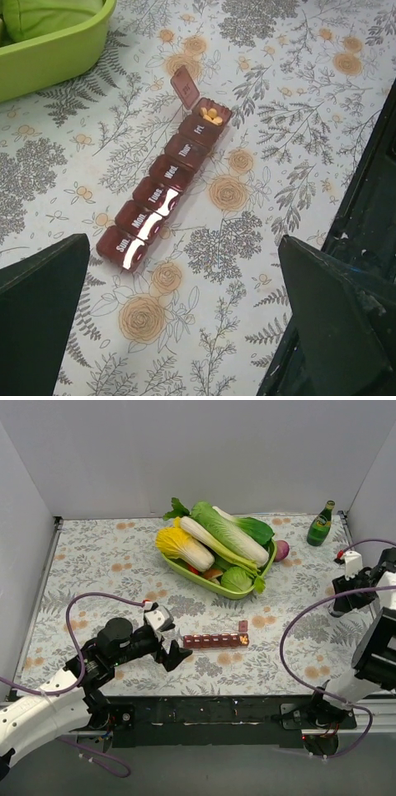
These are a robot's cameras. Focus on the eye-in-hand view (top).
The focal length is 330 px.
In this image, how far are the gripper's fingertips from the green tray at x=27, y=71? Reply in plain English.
The separation between the fingertips and the green tray at x=27, y=71 measures 26.7 centimetres.

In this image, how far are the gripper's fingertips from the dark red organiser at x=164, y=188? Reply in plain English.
The separation between the fingertips and the dark red organiser at x=164, y=188 measures 16.1 centimetres.

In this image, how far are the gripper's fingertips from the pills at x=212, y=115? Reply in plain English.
The separation between the fingertips and the pills at x=212, y=115 measures 23.6 centimetres.

